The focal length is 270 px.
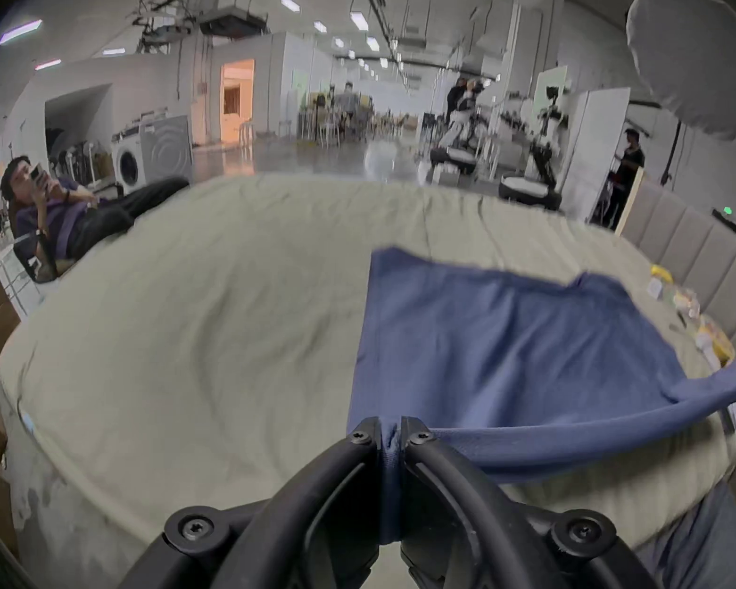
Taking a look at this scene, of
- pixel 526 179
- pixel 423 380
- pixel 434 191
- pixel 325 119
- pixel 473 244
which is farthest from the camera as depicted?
pixel 325 119

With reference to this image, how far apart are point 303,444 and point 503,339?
0.255 metres

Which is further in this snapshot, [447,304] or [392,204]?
[392,204]

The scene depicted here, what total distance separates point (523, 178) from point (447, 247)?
281.4 centimetres

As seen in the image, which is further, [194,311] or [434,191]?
[434,191]

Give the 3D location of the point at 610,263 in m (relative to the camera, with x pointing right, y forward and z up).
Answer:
(0.744, 0.600, 0.103)

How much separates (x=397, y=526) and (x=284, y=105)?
7.211 metres

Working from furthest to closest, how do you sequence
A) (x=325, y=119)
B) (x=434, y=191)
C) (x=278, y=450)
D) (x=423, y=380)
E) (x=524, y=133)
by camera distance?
(x=325, y=119) → (x=524, y=133) → (x=434, y=191) → (x=423, y=380) → (x=278, y=450)

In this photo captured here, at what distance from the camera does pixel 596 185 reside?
2.039 metres

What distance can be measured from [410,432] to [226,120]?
778.2 centimetres

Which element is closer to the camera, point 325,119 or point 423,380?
point 423,380

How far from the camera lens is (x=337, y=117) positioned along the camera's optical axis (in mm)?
5064

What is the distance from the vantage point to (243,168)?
3.521 meters

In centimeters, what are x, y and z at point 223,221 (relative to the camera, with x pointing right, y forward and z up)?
(-34.8, 57.5, 17.4)

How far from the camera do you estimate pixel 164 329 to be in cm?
29.6

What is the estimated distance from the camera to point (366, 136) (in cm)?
563.8

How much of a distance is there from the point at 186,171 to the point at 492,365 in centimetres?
279.0

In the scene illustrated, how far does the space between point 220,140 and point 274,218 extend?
23.450 ft

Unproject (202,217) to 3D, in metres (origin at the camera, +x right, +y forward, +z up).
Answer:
(-0.434, 0.603, 0.200)

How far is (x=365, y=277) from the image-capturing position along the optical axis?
0.418m

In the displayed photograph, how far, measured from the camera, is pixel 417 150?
5052mm

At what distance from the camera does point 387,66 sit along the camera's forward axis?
194.16 inches

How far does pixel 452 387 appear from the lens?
25.1 cm
